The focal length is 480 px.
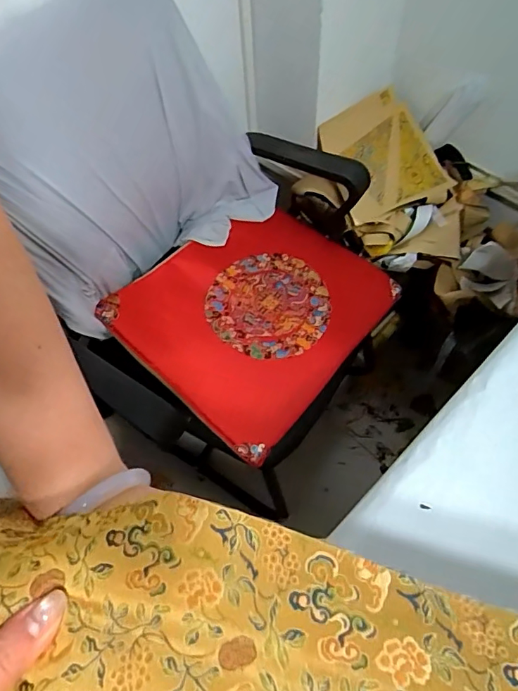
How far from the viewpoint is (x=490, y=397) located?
46.5cm

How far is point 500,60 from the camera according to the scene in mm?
861

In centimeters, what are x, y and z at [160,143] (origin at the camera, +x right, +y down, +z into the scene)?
(-16.9, -34.5, 79.9)

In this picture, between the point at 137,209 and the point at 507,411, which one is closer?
the point at 507,411

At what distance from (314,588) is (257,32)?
41.31 inches

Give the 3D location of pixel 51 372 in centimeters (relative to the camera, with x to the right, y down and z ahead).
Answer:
(-14.1, 1.8, 32.2)

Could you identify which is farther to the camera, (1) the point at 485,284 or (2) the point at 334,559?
(1) the point at 485,284

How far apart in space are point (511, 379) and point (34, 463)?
42.5cm

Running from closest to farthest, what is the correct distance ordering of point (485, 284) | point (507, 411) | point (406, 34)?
point (507, 411) → point (406, 34) → point (485, 284)

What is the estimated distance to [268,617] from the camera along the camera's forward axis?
226mm

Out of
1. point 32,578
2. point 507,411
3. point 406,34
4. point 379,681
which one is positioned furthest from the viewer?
point 406,34

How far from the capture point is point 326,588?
236 millimetres

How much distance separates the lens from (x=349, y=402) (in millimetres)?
1224

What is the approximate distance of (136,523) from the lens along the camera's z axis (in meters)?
0.25

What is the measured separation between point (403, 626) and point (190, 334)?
0.65 metres

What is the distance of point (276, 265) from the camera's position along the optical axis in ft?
2.98

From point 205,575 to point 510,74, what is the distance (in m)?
1.03

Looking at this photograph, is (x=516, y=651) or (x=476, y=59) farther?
(x=476, y=59)

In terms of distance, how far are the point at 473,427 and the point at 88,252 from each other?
0.59 metres

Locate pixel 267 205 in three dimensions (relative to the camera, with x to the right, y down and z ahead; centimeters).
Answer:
(1.6, -28.6, 96.5)

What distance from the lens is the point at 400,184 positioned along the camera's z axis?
98.5 cm

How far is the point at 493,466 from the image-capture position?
1.419 feet

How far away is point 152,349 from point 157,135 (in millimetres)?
359
